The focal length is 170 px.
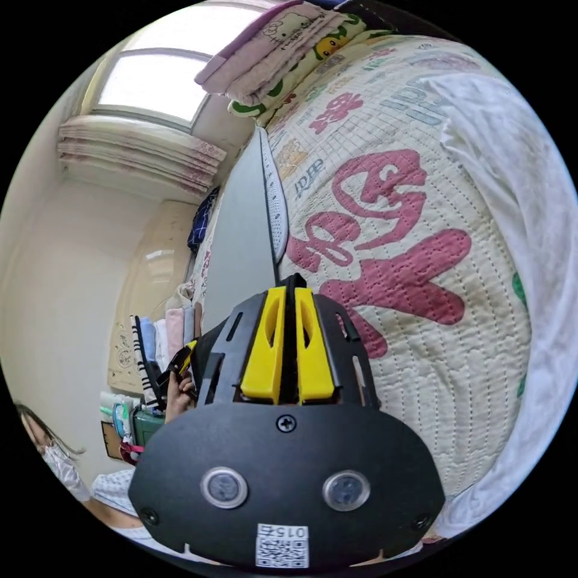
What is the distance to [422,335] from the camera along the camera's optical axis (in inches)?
4.11

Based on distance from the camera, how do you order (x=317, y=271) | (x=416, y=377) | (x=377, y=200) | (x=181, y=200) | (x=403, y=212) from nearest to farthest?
(x=416, y=377), (x=403, y=212), (x=377, y=200), (x=317, y=271), (x=181, y=200)

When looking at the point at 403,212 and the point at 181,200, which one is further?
the point at 181,200

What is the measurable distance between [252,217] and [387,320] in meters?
0.368

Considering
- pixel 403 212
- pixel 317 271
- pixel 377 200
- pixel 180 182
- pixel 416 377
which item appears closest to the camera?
pixel 416 377

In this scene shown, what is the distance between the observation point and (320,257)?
20.6 cm

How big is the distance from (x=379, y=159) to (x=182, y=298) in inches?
47.24

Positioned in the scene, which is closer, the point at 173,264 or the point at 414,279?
the point at 414,279

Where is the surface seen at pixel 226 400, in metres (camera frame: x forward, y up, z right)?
(0.054, -0.041, -0.024)

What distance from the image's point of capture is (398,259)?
12.6 centimetres

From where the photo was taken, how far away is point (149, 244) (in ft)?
4.569

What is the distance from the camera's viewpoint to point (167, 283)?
4.461 ft

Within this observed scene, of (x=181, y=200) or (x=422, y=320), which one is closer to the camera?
(x=422, y=320)

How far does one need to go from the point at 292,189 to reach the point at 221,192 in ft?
4.382

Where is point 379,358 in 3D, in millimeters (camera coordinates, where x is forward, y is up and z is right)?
(132, -58, 79)

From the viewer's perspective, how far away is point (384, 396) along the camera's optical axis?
0.379 ft

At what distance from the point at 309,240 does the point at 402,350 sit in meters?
0.174

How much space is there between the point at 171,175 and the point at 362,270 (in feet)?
7.065

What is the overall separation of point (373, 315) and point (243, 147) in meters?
1.863

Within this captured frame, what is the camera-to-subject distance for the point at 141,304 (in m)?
1.170

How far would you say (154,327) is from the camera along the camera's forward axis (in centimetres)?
62.5

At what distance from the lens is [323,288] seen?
19.5 cm

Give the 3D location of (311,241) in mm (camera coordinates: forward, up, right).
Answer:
(222, 69, 29)
